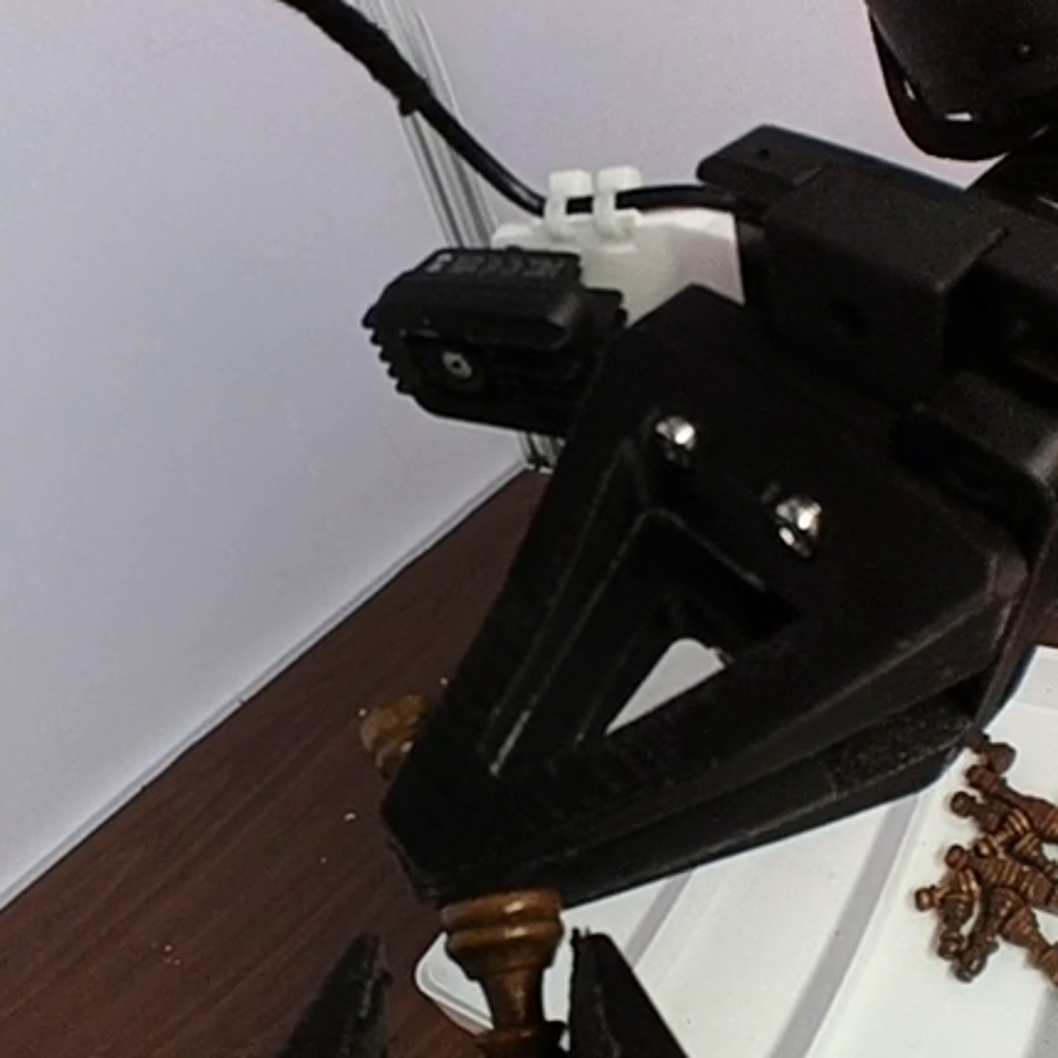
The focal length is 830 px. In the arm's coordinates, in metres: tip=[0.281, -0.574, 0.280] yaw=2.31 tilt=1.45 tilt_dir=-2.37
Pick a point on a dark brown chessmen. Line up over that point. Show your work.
Dark brown chessmen: pixel (504, 935)
Going straight down, the gripper lands at: (482, 970)
Gap right in the image ≈ 0.004 m
Gap up in the image ≈ 0.003 m
Image right, in the arm's axes = (cos(yaw), sin(yaw)) = (cos(2.31), sin(2.31)) = (-0.674, 0.739)
Image up, in the arm's axes = (-sin(yaw), cos(yaw)) = (-0.739, -0.674)
Move = gap right × image right + gap up × image up = 0.004 × (-0.674, 0.739) + 0.003 × (-0.739, -0.674) = (-0.005, 0.001) m
Goal = tip + move = (0.281, -0.574) + (-0.005, 0.001) = (0.276, -0.573) m
Length of the move = √((-0.005)² + 0.001²) = 0.005 m
Lined up before the move (within 0.02 m)? 0.005 < 0.02, so yes
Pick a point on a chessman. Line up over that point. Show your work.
Chessman: pixel (990, 896)
Going straight down, the gripper lands at: (482, 970)
Gap right in the image ≈ 0.153 m
Gap up in the image ≈ 0.115 m
Image right, in the arm's axes = (cos(yaw), sin(yaw)) = (cos(2.31), sin(2.31)) = (-0.674, 0.739)
Image up, in the arm's axes = (-sin(yaw), cos(yaw)) = (-0.739, -0.674)
Move = gap right × image right + gap up × image up = 0.153 × (-0.674, 0.739) + 0.115 × (-0.739, -0.674) = (-0.188, 0.036) m
Goal = tip + move = (0.281, -0.574) + (-0.188, 0.036) = (0.093, -0.538) m
Length of the move = √((-0.188)² + 0.036²) = 0.191 m
Lined up before the move (within 0.02 m)? 0.191 ≥ 0.02, so no
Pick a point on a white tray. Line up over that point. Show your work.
White tray: pixel (792, 972)
Going straight down, the gripper lands at: (482, 970)
Gap right in the image ≈ 0.061 m
Gap up in the image ≈ 0.113 m
Image right, in the arm's axes = (cos(yaw), sin(yaw)) = (cos(2.31), sin(2.31)) = (-0.674, 0.739)
Image up, in the arm's axes = (-sin(yaw), cos(yaw)) = (-0.739, -0.674)
Move = gap right × image right + gap up × image up = 0.061 × (-0.674, 0.739) + 0.113 × (-0.739, -0.674) = (-0.125, -0.031) m
Goal = tip + move = (0.281, -0.574) + (-0.125, -0.031) = (0.156, -0.605) m
Length of the move = √((-0.125)² + (-0.031)²) = 0.129 m
Lined up before the move (within 0.02 m)? 0.129 ≥ 0.02, so no
